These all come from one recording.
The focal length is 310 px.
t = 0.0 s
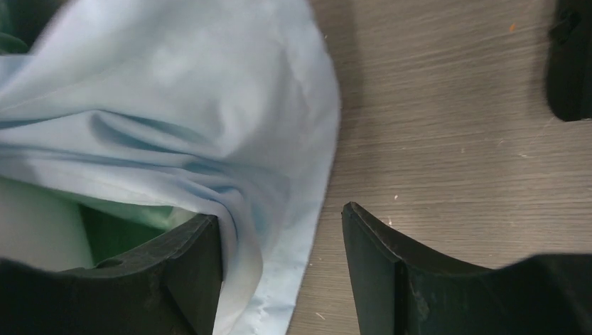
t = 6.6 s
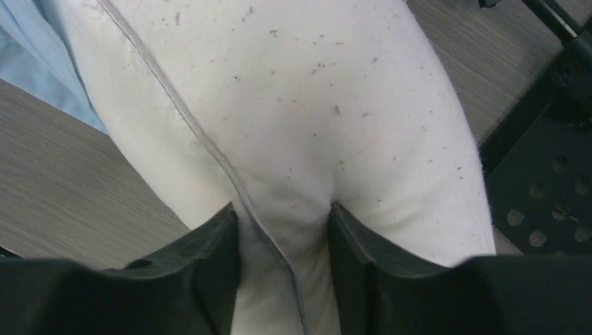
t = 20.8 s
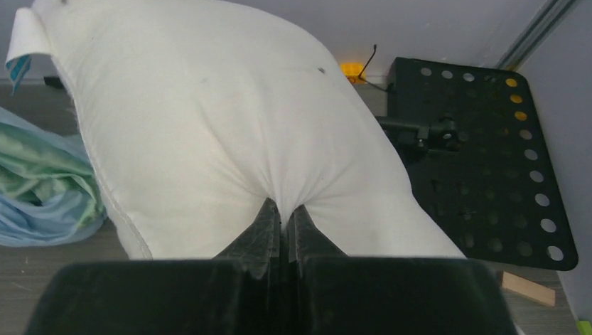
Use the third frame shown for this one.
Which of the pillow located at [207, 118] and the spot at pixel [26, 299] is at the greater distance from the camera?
the spot at pixel [26, 299]
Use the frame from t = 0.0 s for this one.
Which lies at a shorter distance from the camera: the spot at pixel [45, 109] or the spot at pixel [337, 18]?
the spot at pixel [45, 109]
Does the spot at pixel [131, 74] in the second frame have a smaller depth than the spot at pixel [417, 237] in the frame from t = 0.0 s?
yes
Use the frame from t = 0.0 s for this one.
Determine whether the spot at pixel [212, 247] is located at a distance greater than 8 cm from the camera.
yes
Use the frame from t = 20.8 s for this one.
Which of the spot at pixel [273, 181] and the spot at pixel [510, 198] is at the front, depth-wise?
the spot at pixel [273, 181]
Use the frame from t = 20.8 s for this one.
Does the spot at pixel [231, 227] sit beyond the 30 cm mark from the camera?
no
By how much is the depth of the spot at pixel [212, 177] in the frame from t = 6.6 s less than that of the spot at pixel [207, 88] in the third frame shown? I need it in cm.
5.8 cm
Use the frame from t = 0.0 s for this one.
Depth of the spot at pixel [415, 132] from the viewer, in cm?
25.0 cm
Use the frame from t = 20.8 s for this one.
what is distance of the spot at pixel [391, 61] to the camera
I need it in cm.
65.8 cm
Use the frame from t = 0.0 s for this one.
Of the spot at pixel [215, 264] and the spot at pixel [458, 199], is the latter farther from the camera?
yes
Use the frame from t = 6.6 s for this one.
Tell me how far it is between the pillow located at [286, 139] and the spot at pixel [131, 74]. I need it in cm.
6.7 cm
